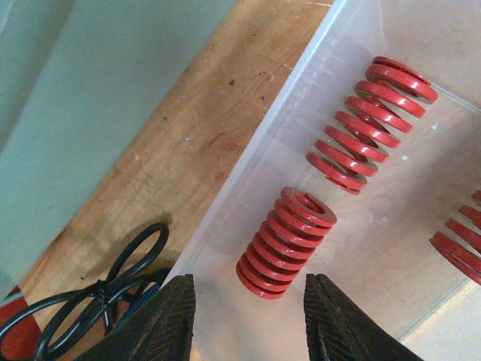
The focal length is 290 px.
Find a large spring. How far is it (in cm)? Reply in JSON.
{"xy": [391, 80], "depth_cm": 11.4}
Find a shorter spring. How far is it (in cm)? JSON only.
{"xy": [299, 221], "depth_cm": 13.1}
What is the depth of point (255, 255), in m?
0.143
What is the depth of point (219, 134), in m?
0.182
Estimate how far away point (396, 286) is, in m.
0.146
